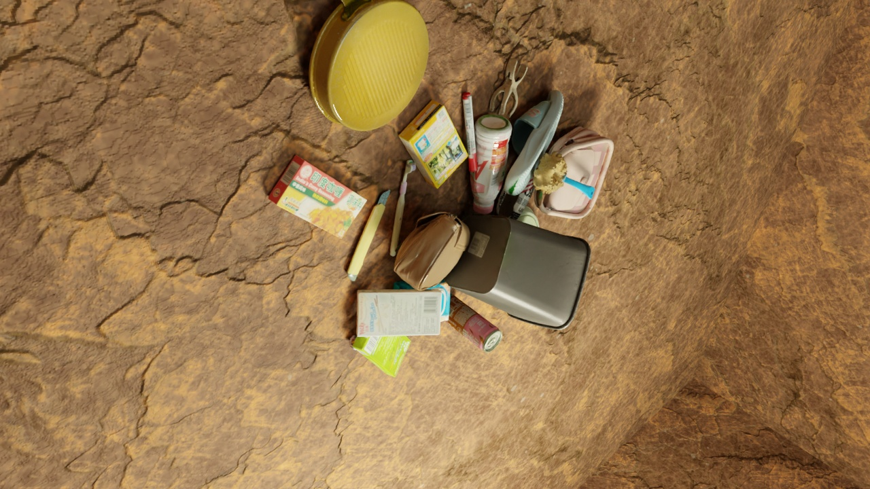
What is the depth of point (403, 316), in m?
1.14
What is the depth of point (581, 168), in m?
1.29
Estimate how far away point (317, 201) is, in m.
0.94
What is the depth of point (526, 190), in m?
1.27
